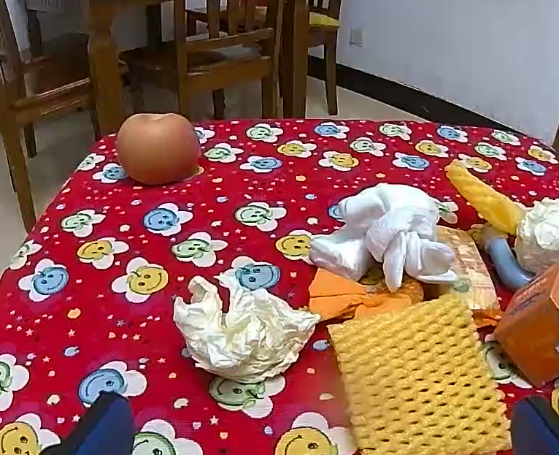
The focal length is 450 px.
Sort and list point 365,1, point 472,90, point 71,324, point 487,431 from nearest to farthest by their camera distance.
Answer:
point 487,431
point 71,324
point 472,90
point 365,1

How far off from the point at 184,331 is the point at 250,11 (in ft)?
4.031

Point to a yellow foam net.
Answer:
[419, 380]

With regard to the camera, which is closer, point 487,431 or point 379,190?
point 487,431

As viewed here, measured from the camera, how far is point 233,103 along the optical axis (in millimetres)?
2100

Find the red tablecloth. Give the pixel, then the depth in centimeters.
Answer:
(98,238), 32.5 centimeters

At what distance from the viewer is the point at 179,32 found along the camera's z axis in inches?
44.15

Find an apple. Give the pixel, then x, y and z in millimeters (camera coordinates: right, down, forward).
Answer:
[157, 147], at (-106, -70, 374)

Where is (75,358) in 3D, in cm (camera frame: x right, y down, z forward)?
(-11.9, 7.2, 23.1)

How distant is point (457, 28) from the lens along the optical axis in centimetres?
169.7

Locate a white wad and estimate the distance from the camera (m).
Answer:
(390, 234), 0.250 m

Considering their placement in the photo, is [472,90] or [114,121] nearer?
[114,121]

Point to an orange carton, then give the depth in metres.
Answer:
(550,321), 0.191 metres

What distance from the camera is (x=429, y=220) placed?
0.255m

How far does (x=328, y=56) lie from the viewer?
6.020 feet

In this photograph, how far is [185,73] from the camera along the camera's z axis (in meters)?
1.189

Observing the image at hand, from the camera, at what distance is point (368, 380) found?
193 millimetres

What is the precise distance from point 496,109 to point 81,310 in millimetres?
1868

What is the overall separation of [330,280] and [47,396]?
17.7 centimetres

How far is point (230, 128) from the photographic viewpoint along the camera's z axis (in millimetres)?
491

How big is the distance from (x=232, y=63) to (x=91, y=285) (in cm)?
113.1

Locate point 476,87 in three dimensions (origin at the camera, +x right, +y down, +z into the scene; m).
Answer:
(0.832, -0.625, 1.748)

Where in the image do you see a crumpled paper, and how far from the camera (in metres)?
(244, 325), 0.211 metres
